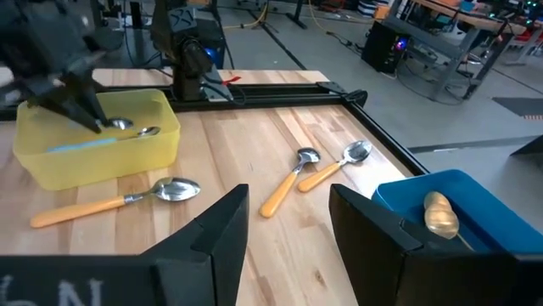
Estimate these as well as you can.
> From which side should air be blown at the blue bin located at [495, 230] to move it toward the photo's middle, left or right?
right
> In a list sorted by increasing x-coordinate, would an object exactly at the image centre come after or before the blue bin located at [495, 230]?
before
